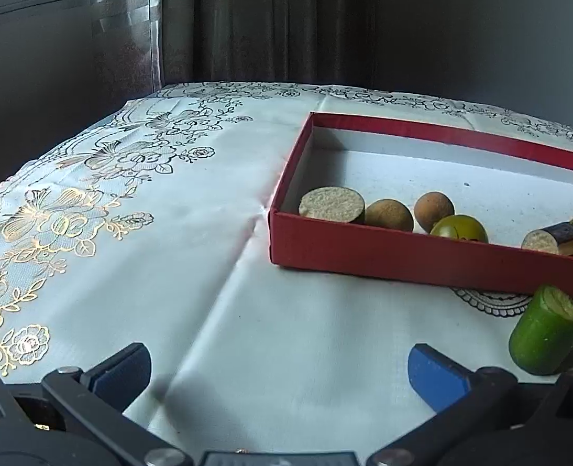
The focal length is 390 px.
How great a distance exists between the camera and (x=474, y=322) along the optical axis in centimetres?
18.0

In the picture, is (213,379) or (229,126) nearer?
(213,379)

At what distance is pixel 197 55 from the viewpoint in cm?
69.0

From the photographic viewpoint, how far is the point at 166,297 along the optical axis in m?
0.20

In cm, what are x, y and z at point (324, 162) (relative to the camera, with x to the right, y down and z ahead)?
(3.2, -6.0, 32.9)

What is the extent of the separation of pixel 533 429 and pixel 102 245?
24.3 centimetres

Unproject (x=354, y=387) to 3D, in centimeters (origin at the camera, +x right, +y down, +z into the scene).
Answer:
(2.8, 6.3, 15.0)

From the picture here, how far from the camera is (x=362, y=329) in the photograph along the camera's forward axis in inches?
7.00

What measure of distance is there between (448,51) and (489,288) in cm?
114.2

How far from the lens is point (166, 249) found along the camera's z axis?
0.23m

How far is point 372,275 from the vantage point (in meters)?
0.21

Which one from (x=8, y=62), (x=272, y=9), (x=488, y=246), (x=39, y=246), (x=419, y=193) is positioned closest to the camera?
(x=488, y=246)

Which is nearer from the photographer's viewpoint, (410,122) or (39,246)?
(39,246)

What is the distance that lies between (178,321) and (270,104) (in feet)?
1.23

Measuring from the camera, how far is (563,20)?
794 mm

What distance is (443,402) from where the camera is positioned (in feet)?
0.35

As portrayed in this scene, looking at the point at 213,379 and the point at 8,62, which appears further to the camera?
the point at 8,62

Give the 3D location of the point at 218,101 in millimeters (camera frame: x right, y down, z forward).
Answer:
(-91, -178, 503)

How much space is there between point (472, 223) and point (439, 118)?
32.2cm

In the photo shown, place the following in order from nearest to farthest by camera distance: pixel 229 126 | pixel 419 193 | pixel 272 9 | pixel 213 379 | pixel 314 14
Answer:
pixel 213 379 < pixel 419 193 < pixel 229 126 < pixel 272 9 < pixel 314 14

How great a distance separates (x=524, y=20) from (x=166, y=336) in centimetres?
124.6

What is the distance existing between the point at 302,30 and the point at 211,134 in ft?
2.10

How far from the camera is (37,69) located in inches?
23.28
